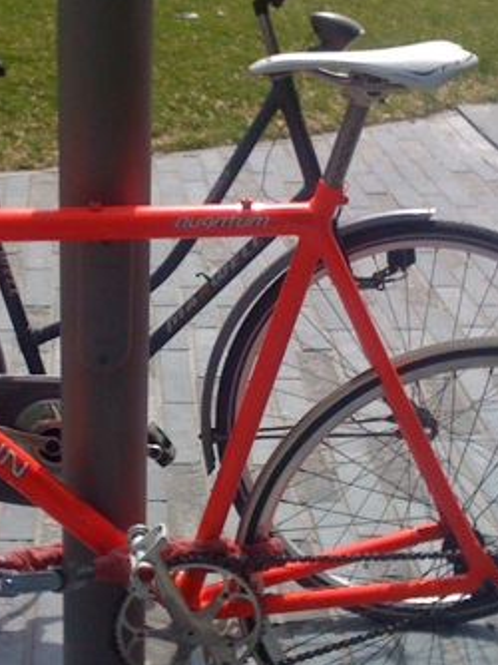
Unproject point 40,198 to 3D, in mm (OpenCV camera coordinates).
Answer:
(-871, -563, 6029)

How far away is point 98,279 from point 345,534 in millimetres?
1363

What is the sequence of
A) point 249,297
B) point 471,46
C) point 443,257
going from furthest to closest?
point 471,46 → point 443,257 → point 249,297

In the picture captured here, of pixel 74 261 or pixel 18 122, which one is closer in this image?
pixel 74 261

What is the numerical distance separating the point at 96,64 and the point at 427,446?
1003 millimetres

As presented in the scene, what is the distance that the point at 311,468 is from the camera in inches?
139

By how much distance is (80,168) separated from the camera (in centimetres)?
240

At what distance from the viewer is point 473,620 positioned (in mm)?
3084

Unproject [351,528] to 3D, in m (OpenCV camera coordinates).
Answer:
(0.25, 0.48, 3.59)

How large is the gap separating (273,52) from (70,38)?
1173mm

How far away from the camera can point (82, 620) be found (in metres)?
2.69

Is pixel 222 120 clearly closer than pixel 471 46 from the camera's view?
Yes

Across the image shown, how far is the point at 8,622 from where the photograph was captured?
3.35 metres

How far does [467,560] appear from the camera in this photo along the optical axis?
292cm

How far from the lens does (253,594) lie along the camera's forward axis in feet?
8.95

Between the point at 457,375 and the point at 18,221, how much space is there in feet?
3.22

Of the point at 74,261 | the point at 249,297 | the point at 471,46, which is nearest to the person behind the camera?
the point at 74,261

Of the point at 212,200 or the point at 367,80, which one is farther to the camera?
the point at 212,200

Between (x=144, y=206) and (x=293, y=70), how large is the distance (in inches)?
17.1

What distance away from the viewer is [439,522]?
2.91 metres

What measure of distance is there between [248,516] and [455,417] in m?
0.76

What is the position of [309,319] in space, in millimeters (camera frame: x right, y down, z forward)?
(174, -38, 4191)

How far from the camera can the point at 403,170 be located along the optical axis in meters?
6.64
